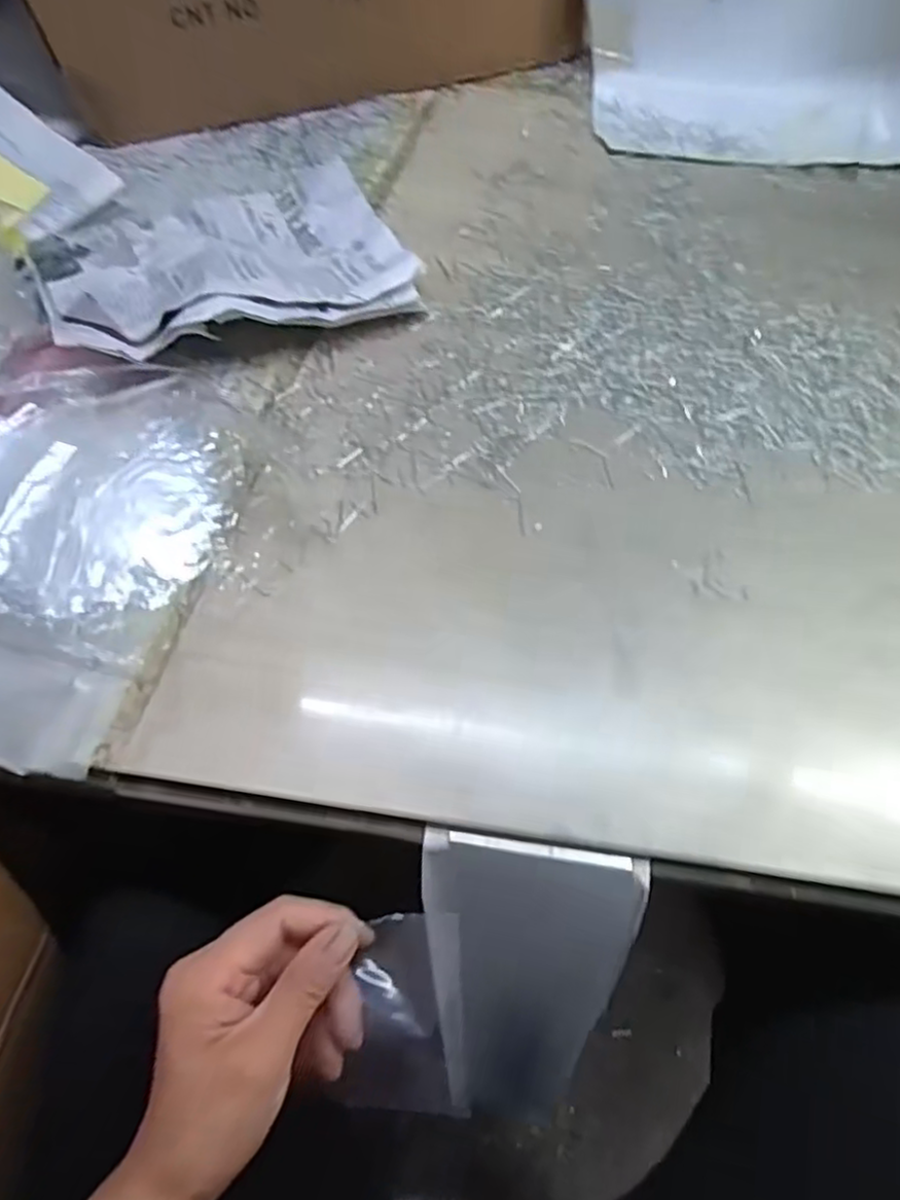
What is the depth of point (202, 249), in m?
0.54
